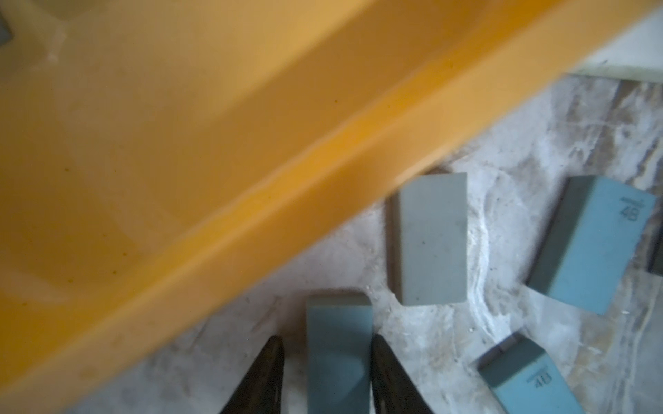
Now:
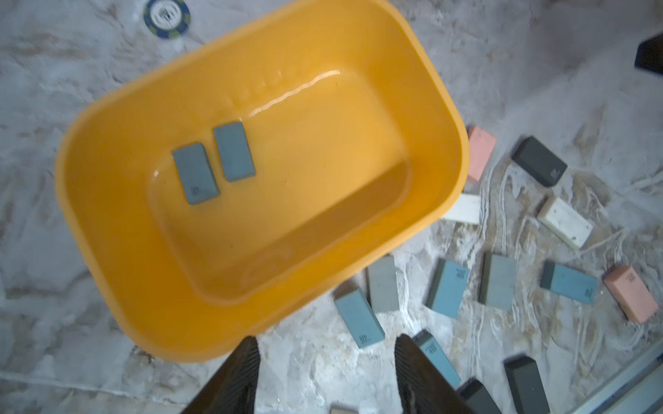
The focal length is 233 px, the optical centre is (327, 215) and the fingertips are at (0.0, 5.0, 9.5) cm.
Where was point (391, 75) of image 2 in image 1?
out of view
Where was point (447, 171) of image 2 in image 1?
out of view
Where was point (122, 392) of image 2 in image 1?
out of view
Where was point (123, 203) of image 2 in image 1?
out of view
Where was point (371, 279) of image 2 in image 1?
[405, 228]
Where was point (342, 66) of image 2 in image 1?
out of view
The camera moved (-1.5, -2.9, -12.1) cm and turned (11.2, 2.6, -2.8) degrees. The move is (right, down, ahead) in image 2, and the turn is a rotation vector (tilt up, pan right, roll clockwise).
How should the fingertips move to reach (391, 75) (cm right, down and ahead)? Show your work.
In image 1: out of view, so can't triangulate
Depth by eye ≈ 18.6 cm
Right of the camera ≈ 5.1 cm
Down from the camera ≈ -10.5 cm
From the fingertips = (right, down, depth) − fingertips = (5.1, -10.5, 18.6) − (0.0, 5.0, 9.5) = (5.1, -15.5, 9.1) cm
Is that point where the fingertips would close? no
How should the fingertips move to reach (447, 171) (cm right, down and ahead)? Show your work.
In image 1: out of view, so can't triangulate
Depth by eye ≈ 16.6 cm
Right of the camera ≈ 8.5 cm
Down from the camera ≈ -2.9 cm
From the fingertips = (right, down, depth) − fingertips = (8.5, -2.9, 16.6) − (0.0, 5.0, 9.5) = (8.5, -7.9, 7.1) cm
Is that point where the fingertips would close? no
